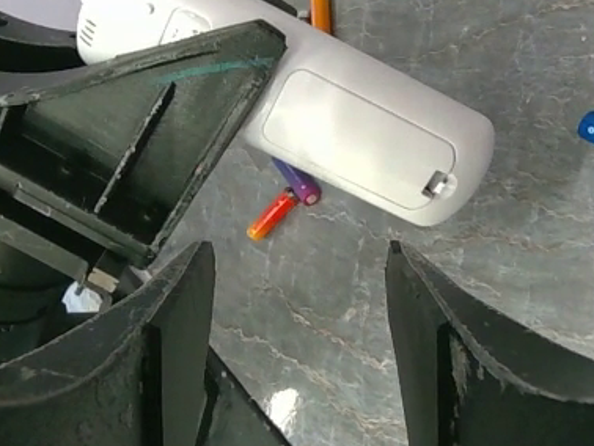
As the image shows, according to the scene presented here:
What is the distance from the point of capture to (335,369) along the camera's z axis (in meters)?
0.312

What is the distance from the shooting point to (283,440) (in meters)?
0.342

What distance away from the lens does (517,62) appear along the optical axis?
0.236 metres

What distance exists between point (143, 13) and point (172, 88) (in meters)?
0.024

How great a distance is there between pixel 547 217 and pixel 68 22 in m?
0.555

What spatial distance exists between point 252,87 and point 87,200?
2.54 inches

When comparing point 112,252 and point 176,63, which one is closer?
point 176,63

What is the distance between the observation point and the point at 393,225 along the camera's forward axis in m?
0.285

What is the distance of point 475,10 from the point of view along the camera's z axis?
0.830 feet

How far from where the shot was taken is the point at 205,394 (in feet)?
1.310

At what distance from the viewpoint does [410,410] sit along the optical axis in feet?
0.389

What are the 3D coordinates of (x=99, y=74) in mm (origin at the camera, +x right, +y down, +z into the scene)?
(-59, -44, 181)

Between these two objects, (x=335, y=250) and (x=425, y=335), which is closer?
(x=425, y=335)

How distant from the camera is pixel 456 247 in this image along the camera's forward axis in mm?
256

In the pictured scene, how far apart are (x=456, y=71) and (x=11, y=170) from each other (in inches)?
7.02

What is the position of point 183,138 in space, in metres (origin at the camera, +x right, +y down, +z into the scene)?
(-0.036, -0.027, 0.193)

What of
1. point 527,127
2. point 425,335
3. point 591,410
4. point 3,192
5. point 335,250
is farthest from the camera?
point 335,250

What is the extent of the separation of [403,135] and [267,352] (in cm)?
20.3

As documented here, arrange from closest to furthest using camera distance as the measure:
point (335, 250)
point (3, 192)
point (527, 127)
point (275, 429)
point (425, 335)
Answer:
point (425, 335)
point (3, 192)
point (527, 127)
point (335, 250)
point (275, 429)

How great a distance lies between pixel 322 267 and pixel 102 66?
0.571 ft

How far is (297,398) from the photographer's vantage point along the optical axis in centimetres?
33.4

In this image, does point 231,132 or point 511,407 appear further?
point 231,132

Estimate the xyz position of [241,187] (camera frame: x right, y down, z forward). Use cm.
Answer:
(-3.6, -2.3, 39.4)
